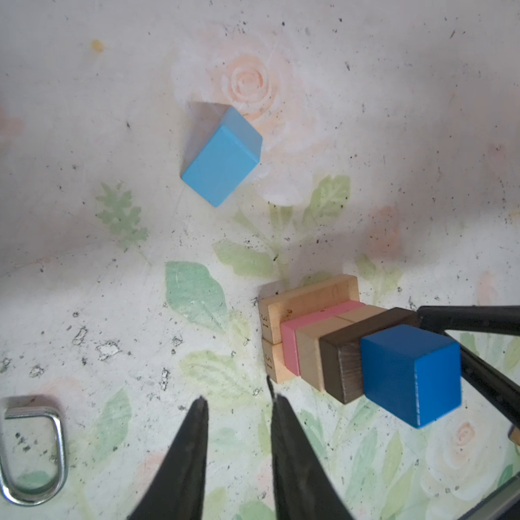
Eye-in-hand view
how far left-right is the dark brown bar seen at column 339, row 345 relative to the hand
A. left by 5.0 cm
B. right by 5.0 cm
B
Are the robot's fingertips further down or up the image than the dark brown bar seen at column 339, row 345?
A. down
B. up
A
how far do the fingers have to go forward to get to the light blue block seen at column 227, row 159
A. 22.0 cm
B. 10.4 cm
B
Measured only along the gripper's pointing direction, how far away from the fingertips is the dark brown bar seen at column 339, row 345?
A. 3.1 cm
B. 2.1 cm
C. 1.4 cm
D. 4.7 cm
D
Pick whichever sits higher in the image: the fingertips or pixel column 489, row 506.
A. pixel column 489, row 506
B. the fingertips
B
